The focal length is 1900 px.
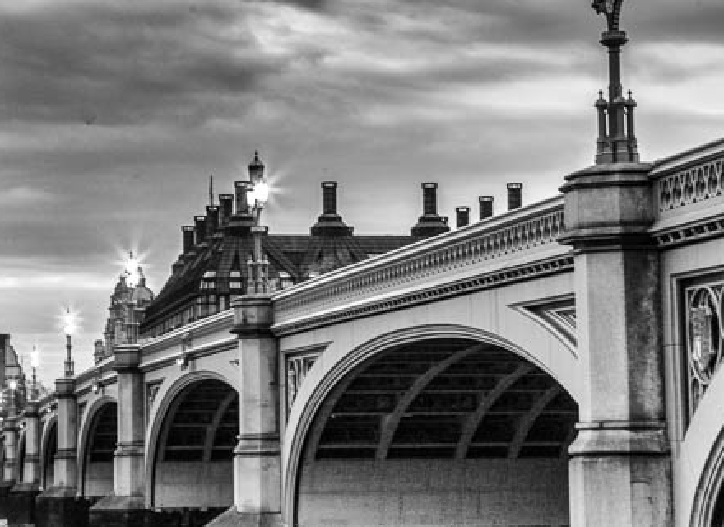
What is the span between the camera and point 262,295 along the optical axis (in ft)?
129

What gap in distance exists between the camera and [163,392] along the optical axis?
2119 inches

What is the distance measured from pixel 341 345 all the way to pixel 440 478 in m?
5.55

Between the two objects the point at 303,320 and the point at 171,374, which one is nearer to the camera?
the point at 303,320

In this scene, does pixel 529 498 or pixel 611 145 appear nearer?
pixel 611 145

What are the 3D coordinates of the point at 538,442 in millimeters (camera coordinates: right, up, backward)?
(3585, -3626, -38909)

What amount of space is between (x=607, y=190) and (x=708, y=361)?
2.33 m

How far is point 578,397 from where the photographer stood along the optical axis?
22482 mm

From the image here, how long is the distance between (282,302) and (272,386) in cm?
192

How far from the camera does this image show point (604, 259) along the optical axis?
21.5m

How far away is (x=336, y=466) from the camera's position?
1511 inches

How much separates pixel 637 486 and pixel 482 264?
645cm

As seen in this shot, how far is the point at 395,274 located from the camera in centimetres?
3107

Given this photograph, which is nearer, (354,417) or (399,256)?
(399,256)

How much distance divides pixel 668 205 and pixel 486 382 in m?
15.3

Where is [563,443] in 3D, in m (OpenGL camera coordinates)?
(4.10, -3.67, -39.06)

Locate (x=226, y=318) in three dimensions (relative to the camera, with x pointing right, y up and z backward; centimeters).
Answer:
(-314, -128, -4395)

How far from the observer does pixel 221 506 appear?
58.6m

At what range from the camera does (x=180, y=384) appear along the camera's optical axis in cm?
5104

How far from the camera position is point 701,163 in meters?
20.2

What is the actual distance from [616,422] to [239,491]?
732 inches

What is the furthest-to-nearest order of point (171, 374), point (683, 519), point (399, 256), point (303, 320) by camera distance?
point (171, 374)
point (303, 320)
point (399, 256)
point (683, 519)

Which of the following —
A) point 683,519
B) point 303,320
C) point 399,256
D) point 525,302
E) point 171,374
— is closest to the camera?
point 683,519
